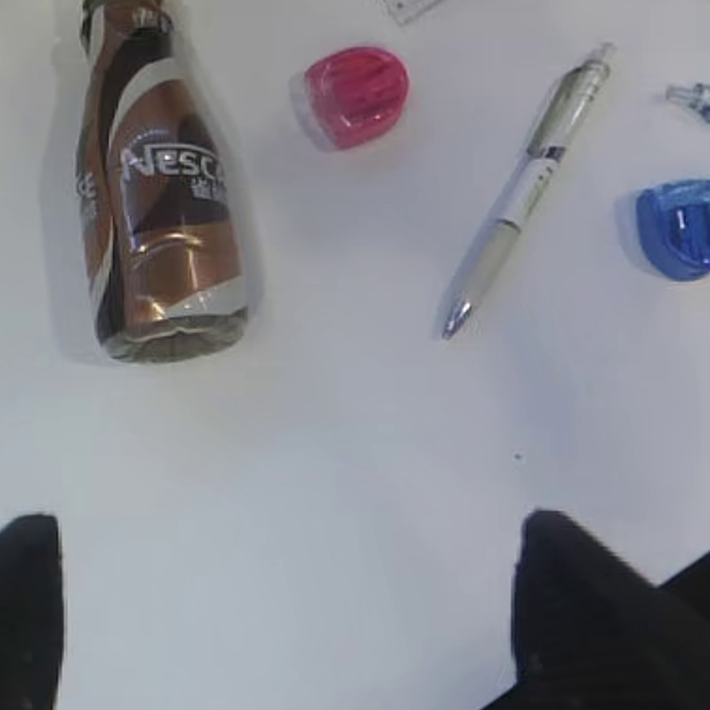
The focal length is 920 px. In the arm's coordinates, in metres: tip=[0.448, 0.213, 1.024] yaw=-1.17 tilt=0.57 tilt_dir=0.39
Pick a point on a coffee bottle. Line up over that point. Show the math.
Coffee bottle: pixel (162, 252)
Spot straight below the gripper: (276, 546)
Gap right in the picture: about -0.042 m
Gap up in the picture: about 0.103 m
Picture right, in the arm's axes = (cos(yaw), sin(yaw)) = (cos(-1.17), sin(-1.17)) = (0.390, -0.921)
Picture up, in the arm's axes = (-sin(yaw), cos(yaw)) = (0.921, 0.390)
Move = gap right * picture right + gap up * picture up = -0.042 * (0.390, -0.921) + 0.103 * (0.921, 0.390) = (0.078, 0.079) m
Goal = tip + move = (0.448, 0.213) + (0.078, 0.079) = (0.526, 0.292) m
Distance to move = sqrt(0.078^2 + 0.079^2) = 0.111 m
Already lined up (within 0.02 m)? 0.111 >= 0.02, so no
